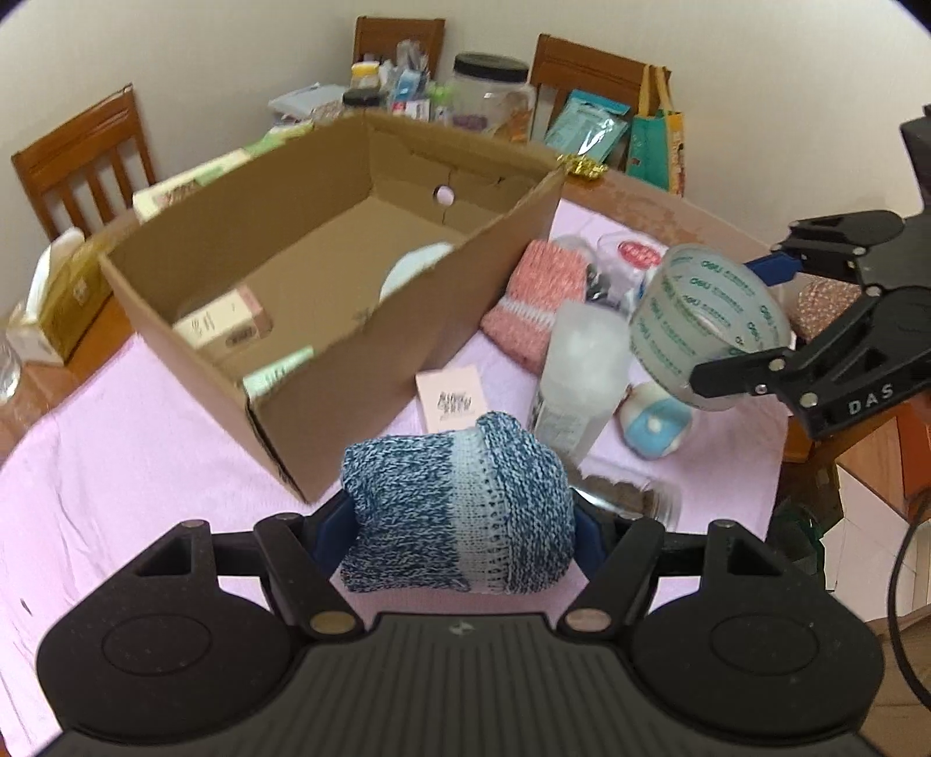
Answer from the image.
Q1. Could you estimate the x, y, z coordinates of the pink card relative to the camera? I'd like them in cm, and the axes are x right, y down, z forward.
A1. (-0.7, 0.6, 25.7)

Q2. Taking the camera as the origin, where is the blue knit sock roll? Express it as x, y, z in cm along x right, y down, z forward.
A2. (0.0, 3.4, 11.8)

